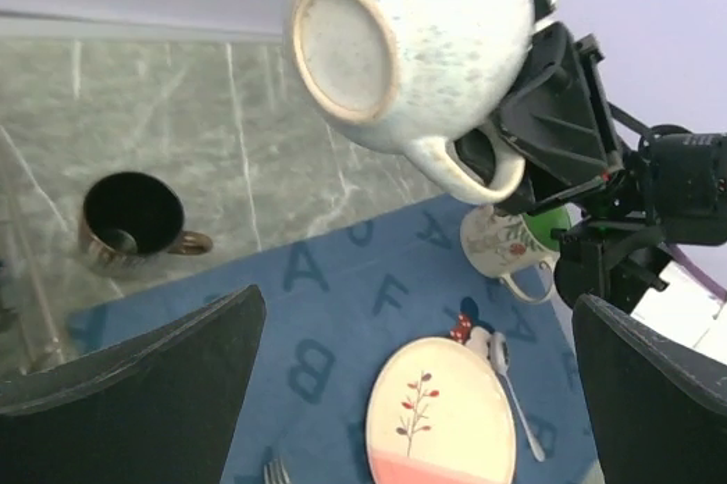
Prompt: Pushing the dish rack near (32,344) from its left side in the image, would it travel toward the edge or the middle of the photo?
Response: the middle

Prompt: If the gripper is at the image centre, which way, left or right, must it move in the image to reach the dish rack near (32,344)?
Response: left

